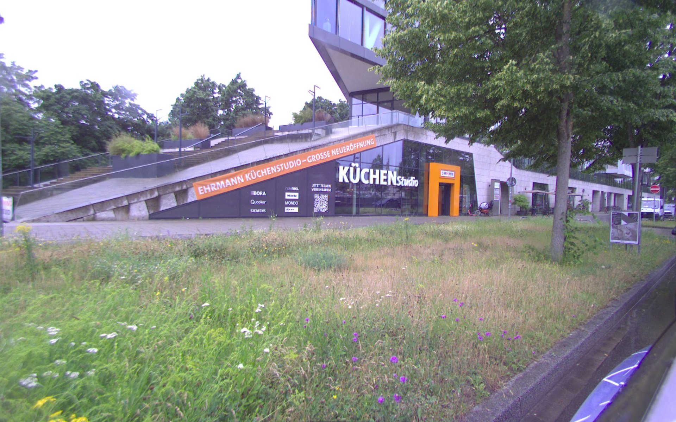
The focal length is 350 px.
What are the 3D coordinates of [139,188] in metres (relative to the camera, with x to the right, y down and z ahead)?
(-8.40, -0.76, 15.16)

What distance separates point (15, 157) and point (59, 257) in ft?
113

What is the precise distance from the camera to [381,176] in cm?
2326

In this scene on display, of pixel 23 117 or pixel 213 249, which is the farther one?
pixel 23 117

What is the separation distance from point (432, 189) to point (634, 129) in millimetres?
13215

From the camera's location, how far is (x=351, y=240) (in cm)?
889

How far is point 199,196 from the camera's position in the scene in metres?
16.3

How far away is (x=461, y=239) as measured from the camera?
10.4 meters

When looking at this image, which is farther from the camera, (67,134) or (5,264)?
(67,134)

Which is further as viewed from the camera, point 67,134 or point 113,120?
point 113,120

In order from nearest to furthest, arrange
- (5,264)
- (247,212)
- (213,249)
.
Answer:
1. (5,264)
2. (213,249)
3. (247,212)

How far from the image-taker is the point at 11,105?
32.6 m

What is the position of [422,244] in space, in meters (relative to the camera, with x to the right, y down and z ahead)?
(2.37, 0.96, 9.29)

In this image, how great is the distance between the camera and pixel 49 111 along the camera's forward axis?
109 ft

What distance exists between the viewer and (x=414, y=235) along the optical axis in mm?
10993

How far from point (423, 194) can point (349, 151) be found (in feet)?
28.3

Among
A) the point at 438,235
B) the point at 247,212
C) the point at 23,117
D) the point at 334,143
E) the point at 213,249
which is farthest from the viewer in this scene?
the point at 23,117

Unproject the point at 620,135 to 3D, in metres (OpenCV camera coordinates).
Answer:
(12.06, -2.87, 14.68)

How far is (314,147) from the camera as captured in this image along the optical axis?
2009 cm

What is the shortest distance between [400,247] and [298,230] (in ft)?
11.8

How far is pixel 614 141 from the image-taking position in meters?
15.1

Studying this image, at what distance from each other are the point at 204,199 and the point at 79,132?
2774cm

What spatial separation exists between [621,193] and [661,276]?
298ft
